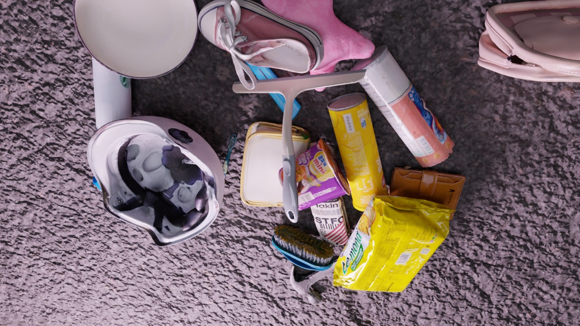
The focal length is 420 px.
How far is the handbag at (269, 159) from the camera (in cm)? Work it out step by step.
Opposite edges: (275, 123), (275, 207)
Physical size parallel to the image plane ~ 16.3 cm
Apparent size = 207 - 123 = 84 px
Distance from the camera = focal length * physical size / apparent size = 420 * 16.3 / 84 = 81.5 cm
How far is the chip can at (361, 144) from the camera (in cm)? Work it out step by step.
Opposite edges: (334, 98), (364, 210)
Physical size parallel to the image plane ~ 21.2 cm
Apparent size = sqrt((364 - 334)**2 + (210 - 98)**2) = 116 px
Distance from the camera = focal length * physical size / apparent size = 420 * 21.2 / 116 = 76.8 cm
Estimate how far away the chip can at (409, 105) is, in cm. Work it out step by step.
Opposite edges: (369, 58), (441, 162)
Physical size parallel to the image plane ~ 21.5 cm
Apparent size = sqrt((441 - 369)**2 + (162 - 58)**2) = 126 px
Distance from the camera = focal length * physical size / apparent size = 420 * 21.5 / 126 = 71.7 cm
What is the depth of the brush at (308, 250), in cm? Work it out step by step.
Opposite edges: (273, 230), (336, 260)
Physical size parallel to the image plane ~ 14.7 cm
Apparent size = sqrt((336 - 273)**2 + (260 - 230)**2) = 70 px
Distance from the camera = focal length * physical size / apparent size = 420 * 14.7 / 70 = 88.2 cm
